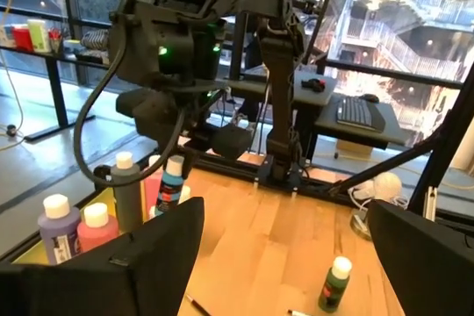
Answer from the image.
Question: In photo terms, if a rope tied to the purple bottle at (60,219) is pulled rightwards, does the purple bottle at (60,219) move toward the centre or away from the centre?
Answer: toward the centre

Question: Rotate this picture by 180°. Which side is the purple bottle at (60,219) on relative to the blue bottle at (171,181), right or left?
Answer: right

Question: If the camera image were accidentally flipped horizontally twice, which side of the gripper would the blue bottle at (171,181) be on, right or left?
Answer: left

